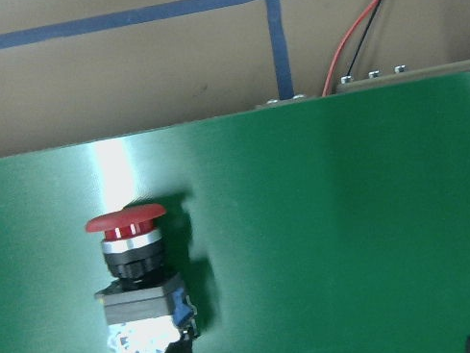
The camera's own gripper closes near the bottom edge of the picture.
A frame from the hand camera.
(1) Estimate how far the red-capped button located at <132, 221> sits to the left or right of the gripper tips.
Solution: left: 3.7 inches
(2) Where is the red-capped button located at <132, 221> vertically relative to where my hand is pointing, in the wrist camera image?
Solution: up: 1.3 inches
(3) The red-capped button located at <132, 221>: still ahead of the fingertips after they advance 1 inch in the direction they face? True or false?
Solution: true
